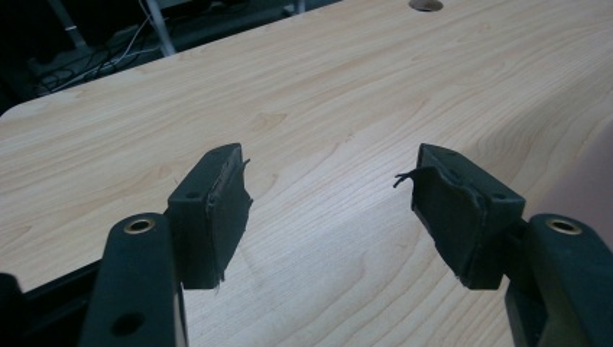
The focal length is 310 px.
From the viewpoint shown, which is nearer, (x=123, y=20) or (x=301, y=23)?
(x=301, y=23)

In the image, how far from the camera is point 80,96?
34.6 centimetres

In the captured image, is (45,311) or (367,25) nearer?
(45,311)

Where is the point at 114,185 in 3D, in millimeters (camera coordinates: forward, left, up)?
(263, 162, -10)

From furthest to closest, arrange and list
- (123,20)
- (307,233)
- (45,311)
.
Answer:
(123,20) → (307,233) → (45,311)

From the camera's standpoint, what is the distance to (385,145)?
11.10 inches

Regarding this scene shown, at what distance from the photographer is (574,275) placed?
0.179 feet

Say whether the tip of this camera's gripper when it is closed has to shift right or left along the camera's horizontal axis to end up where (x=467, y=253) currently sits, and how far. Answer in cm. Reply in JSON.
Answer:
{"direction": "right", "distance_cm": 3.1}

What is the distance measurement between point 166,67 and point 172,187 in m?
0.190

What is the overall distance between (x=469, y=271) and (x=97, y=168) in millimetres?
301

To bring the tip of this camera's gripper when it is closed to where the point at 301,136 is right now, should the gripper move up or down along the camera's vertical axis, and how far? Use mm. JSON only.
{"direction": "up", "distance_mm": 42}

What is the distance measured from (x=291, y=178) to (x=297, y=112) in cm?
8.5

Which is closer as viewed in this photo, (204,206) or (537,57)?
(204,206)

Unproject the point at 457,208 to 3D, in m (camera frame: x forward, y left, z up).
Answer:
(0.083, -0.040, -0.009)

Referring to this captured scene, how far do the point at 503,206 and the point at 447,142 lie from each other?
228 millimetres

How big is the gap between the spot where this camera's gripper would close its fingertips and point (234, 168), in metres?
0.037

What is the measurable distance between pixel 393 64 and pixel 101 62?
1.690 meters

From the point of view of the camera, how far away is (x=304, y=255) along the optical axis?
0.219 m

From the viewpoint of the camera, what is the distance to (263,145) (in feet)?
0.941

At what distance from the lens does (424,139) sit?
11.24 inches

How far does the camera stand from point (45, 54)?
62.69 inches

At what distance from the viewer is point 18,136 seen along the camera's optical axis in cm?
30.6

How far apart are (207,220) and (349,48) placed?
0.363 m

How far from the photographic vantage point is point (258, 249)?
223mm

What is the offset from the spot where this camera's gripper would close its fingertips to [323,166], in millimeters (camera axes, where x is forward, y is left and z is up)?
(155, -4, 13)

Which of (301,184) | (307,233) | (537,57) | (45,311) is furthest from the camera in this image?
(537,57)

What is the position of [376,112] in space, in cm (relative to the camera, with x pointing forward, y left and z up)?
(31.2, -6.9, 6.1)
